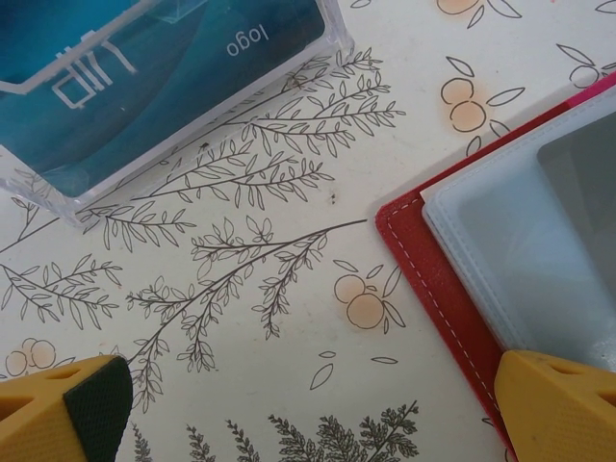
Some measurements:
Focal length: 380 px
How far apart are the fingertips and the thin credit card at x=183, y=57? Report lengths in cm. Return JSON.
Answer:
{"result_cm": 8.7}
